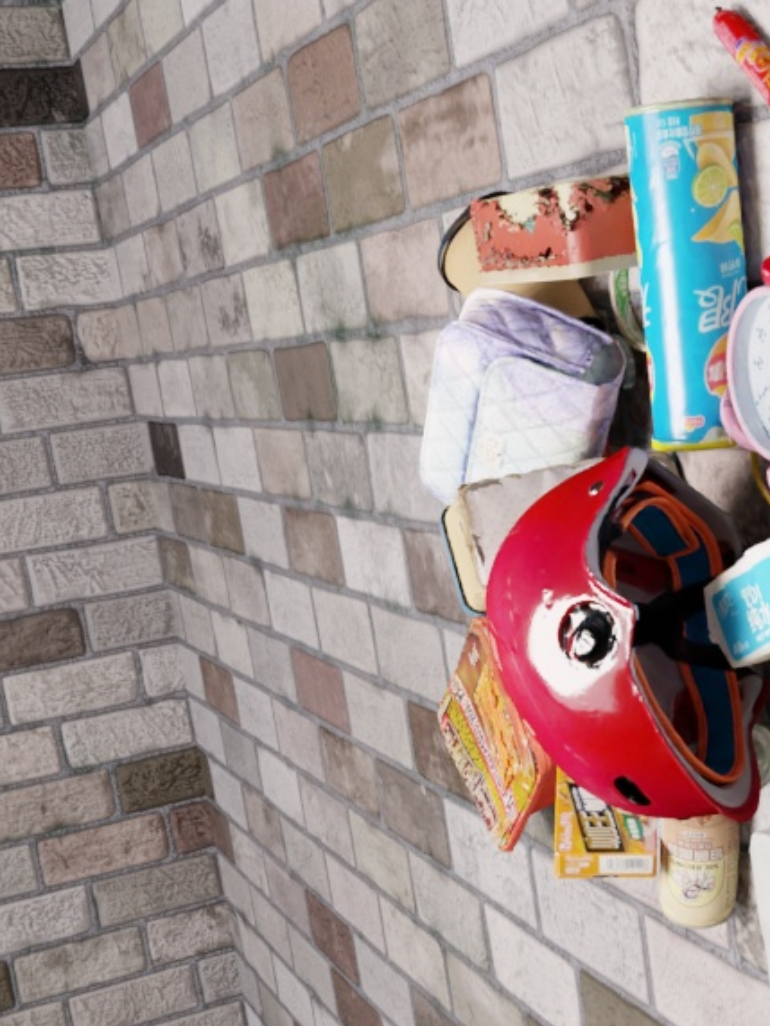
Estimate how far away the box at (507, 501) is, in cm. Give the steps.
Edge pixels: (599, 459), (472, 613)
Real size across the line of sight ≈ 14.0 cm
Apparent size = √((599 - 472)² + (613 - 459)²) = 200 px
Focal length ≈ 1650 px
Distance = focal length · real size / apparent size = 1650 · 14.0 / 200 = 115.5 cm
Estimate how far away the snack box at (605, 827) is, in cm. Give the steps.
Edge pixels: (554, 839), (658, 839)
Real size across the line of sight ≈ 7.9 cm
Apparent size = 658 - 554 = 104 px
Distance = focal length · real size / apparent size = 1650 · 7.9 / 104 = 125.3 cm
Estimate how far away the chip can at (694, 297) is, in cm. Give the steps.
Edge pixels: (674, 101), (706, 449)
Real size across the line of sight ≈ 22.0 cm
Apparent size = √((706 - 674)² + (449 - 101)²) = 349 px
Distance = focal length · real size / apparent size = 1650 · 22.0 / 349 = 104.0 cm
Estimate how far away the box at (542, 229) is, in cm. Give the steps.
Edge pixels: (474, 243), (634, 219)
Real size across the line of sight ≈ 11.0 cm
Apparent size = √((634 - 474)² + (243 - 219)²) = 162 px
Distance = focal length · real size / apparent size = 1650 · 11.0 / 162 = 112.0 cm
